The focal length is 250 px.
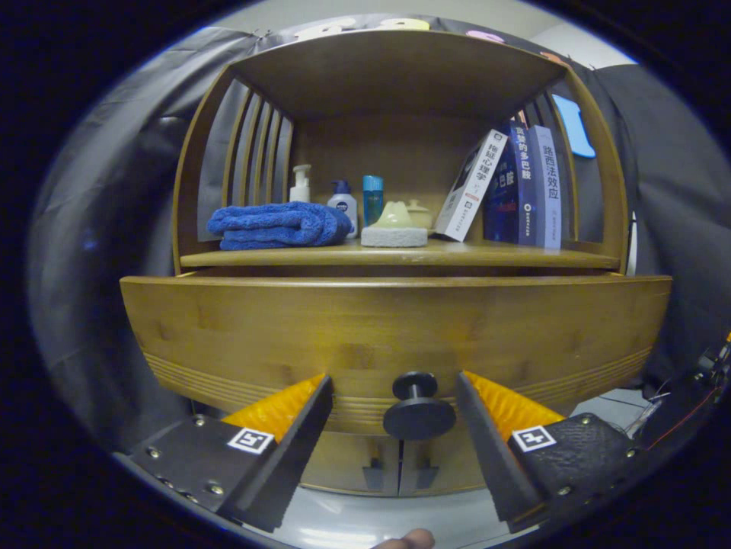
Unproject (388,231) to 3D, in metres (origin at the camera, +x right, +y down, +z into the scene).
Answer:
(0.023, -0.050, 0.247)

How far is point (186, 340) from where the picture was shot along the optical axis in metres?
0.164

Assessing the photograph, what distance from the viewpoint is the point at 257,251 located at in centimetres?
24.9

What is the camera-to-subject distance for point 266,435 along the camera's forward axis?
7.1 centimetres

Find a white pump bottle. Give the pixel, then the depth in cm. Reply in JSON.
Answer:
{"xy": [300, 183], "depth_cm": 47.8}

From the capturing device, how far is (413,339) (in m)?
0.144

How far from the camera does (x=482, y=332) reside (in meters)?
0.139

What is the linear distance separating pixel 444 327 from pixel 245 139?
0.454 metres

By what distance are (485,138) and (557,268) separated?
0.319m

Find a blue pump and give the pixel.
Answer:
(343,204)

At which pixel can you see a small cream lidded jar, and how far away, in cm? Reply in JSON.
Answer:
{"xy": [419, 213], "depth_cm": 43.0}

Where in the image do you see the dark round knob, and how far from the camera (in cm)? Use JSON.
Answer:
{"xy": [417, 407], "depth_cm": 11.6}

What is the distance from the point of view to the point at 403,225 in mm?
259

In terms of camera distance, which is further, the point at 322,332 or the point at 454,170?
the point at 454,170

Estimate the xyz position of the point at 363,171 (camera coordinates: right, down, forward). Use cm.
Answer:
(-1.1, -27.3, 53.3)

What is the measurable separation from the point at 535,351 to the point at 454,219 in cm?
28.7

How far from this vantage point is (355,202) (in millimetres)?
489

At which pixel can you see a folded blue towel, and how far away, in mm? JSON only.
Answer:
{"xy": [279, 226], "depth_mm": 275}

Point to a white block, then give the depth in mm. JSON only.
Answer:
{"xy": [394, 238], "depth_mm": 246}

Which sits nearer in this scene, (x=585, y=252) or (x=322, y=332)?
(x=322, y=332)

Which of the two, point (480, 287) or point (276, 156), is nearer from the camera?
point (480, 287)

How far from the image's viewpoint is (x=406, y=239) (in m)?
0.246

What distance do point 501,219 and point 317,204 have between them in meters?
0.338
